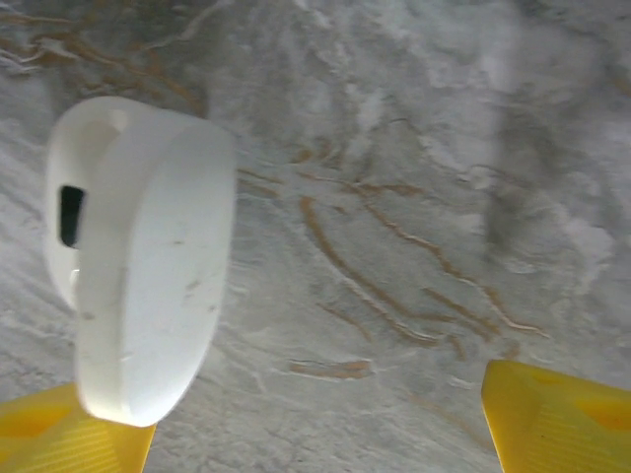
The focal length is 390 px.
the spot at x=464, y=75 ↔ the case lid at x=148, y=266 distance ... 7.7 cm.
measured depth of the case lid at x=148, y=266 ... 5.9 cm.
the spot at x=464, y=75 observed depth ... 8.7 cm.
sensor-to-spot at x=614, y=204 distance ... 8.8 cm.
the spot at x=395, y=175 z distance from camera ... 9.5 cm.
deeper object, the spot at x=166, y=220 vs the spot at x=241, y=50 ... The spot at x=241, y=50.
